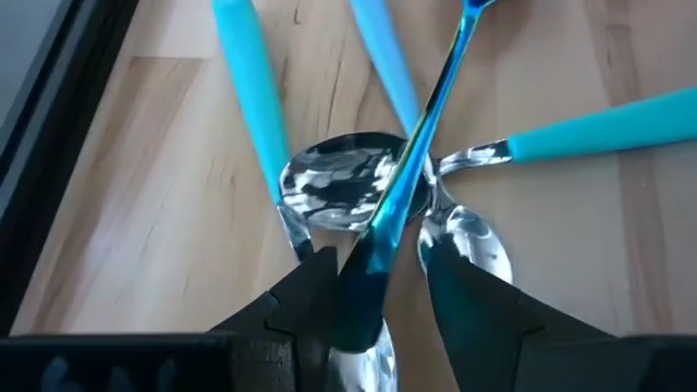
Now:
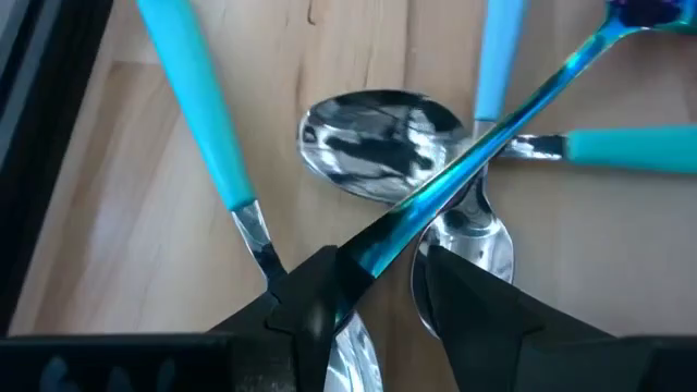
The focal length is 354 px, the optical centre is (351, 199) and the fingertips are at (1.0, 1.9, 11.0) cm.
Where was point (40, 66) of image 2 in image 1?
[72, 62]
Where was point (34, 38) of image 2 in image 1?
[69, 39]
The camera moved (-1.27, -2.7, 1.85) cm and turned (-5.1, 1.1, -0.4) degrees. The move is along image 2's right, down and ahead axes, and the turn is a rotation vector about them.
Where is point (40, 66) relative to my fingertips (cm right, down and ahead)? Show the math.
In image 1: (72, 62)
Lens distortion: small
Without the rotation = (72, 62) rotated by (5.1, -1.1, 0.4) degrees = (50, 20)
Parallax in y = 20 - 66 = -46 px
Pixels from centre = 20 - 199 = -179 px
Depth = (focal length * move down - pixels from centre * move ahead) / parallax = (354 * (-2.7) - (-179) * 1.85) / (-46) = (-955.8 - (-331.15)) / (-46) = -624.65 / (-46) = 13.6 cm
Right of the camera: about -12.1 cm
Down from the camera: about -5.2 cm
Offset = (right, down, depth) - fingertips = (-12.1, -5.2, 13.6) - (1.0, 1.9, 11.0) = (-13.1, -7.1, 2.6) cm
Between the fingers? no
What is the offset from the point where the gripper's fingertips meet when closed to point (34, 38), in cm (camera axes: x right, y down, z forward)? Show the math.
In image 1: (69, 39)
Lens distortion: small
Without the rotation = (69, 39) rotated by (5.1, -1.1, 0.4) degrees = (45, -6)
Parallax in y = -6 - 38 = -44 px
Pixels from centre = -6 - 199 = -205 px
Depth = (focal length * move down - pixels from centre * move ahead) / parallax = (354 * (-2.7) - (-205) * 1.85) / (-44) = (-955.8 - (-379.25)) / (-44) = -576.55 / (-44) = 13.1 cm
Right of the camera: about -11.9 cm
Down from the camera: about -6.0 cm
Offset = (right, down, depth) - fingertips = (-11.9, -6.0, 13.1) - (1.0, 1.9, 11.0) = (-12.9, -7.9, 2.1) cm
Between the fingers? no
